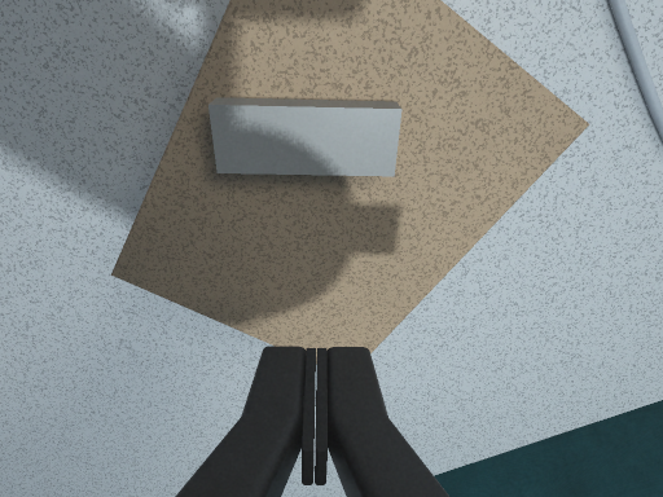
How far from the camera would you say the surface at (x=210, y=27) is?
0.19 m
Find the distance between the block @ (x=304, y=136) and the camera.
0.12 m
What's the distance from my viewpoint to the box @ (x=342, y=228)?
0.15 m
